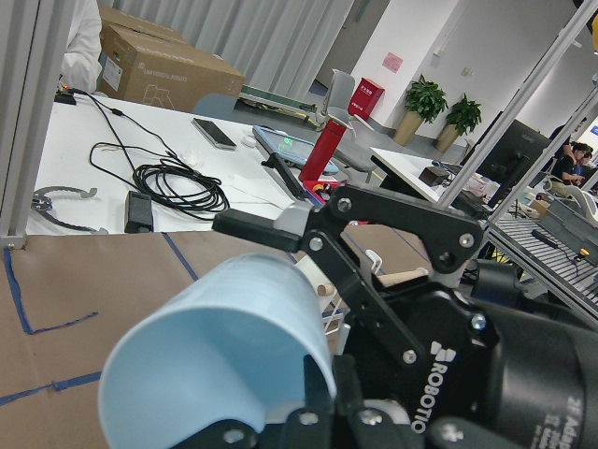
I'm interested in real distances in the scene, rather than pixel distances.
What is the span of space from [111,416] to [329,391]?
7.1 cm

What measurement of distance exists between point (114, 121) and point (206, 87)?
6.934ft

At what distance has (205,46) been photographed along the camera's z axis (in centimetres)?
384.0

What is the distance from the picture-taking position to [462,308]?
174mm

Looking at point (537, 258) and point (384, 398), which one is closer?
point (384, 398)

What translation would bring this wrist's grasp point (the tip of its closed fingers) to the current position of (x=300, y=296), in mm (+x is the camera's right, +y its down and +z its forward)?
(-13, -31, 6)

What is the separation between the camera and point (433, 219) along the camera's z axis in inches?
6.82

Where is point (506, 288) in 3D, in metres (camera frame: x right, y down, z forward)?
(0.160, 0.048, 0.337)

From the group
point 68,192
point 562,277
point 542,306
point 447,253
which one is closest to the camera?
point 447,253

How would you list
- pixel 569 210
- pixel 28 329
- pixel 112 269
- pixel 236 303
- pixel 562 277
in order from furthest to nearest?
pixel 569 210, pixel 562 277, pixel 112 269, pixel 28 329, pixel 236 303

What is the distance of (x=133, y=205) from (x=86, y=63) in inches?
33.65

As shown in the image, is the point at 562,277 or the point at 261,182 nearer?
the point at 261,182

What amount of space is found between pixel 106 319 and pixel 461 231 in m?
0.491

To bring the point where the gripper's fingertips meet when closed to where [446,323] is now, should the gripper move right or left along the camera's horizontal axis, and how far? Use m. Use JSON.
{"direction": "right", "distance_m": 0.046}

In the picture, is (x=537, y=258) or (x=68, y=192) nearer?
(x=68, y=192)

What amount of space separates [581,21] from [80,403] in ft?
4.419

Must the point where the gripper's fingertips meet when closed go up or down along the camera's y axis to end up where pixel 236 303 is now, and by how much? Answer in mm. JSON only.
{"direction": "up", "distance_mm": 34}

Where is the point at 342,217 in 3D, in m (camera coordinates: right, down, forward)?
(0.017, -0.004, 0.176)

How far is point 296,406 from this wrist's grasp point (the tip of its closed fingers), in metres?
0.024

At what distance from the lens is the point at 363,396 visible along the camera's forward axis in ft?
0.601

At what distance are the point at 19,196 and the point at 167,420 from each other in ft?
1.531

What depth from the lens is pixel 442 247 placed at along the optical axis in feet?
0.576

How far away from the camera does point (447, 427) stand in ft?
0.350

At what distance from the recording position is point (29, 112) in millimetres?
458

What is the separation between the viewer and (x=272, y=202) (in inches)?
47.21

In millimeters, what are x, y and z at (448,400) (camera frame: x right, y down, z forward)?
(59, 70, 173)

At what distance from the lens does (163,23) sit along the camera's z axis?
349.6 cm
